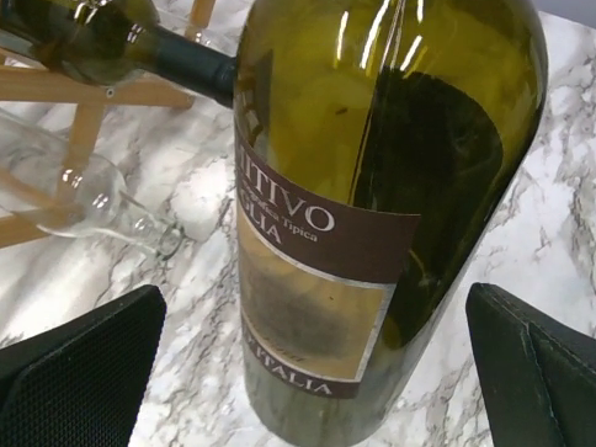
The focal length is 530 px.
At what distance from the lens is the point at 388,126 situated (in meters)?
0.103

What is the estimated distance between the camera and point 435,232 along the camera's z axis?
122 millimetres

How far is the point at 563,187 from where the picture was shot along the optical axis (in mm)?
452

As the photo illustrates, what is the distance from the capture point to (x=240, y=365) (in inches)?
15.05

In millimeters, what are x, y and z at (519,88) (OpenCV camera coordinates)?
(46, -28, 108)

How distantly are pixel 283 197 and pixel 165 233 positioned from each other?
0.331 meters

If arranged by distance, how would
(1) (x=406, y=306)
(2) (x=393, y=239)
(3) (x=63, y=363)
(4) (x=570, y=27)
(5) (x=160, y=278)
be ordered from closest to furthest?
(3) (x=63, y=363) → (2) (x=393, y=239) → (1) (x=406, y=306) → (5) (x=160, y=278) → (4) (x=570, y=27)

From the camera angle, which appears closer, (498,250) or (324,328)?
(324,328)

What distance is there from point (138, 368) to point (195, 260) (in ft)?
0.975

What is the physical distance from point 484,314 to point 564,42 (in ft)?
1.719

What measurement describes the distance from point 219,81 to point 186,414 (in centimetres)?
22.0

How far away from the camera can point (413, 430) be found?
0.353 metres

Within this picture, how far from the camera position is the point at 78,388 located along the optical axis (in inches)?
4.02

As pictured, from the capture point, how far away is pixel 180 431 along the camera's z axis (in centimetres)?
36.1

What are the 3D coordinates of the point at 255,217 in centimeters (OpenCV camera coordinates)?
(-1.1, -0.2, 14.0)

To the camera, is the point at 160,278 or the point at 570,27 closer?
the point at 160,278

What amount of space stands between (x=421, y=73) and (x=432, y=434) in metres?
0.312

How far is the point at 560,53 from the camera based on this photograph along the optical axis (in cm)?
53.9

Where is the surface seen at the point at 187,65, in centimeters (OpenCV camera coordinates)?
(-6.3, -9.1, 31.6)

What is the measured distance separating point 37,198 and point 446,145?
0.330 meters

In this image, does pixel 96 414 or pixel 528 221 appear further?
pixel 528 221

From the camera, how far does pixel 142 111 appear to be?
0.513 m

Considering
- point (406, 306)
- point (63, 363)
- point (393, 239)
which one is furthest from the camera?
point (406, 306)
